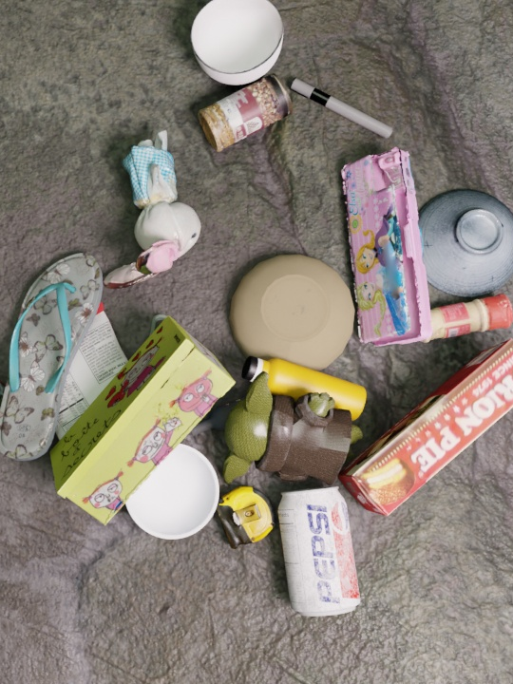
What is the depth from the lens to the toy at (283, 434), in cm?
99.3
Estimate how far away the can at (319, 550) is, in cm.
99.1
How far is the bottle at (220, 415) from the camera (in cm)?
104.4
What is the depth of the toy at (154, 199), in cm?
107.0
